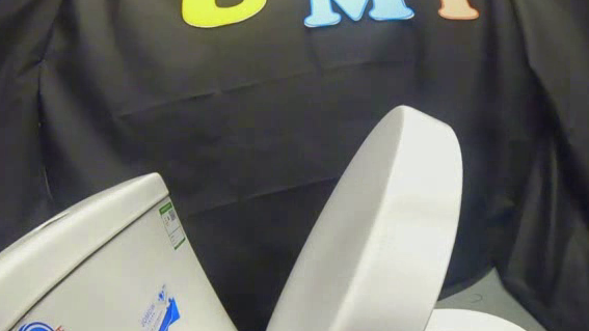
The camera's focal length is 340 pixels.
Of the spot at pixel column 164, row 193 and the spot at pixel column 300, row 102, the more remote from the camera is the spot at pixel column 300, row 102.
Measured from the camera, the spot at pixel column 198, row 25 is 104.1cm away.
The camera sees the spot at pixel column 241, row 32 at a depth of 104.2cm.
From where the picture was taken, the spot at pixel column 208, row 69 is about 103.1cm away.
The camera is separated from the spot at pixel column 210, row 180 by 102.2cm.
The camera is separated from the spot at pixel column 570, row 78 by 79.5cm.
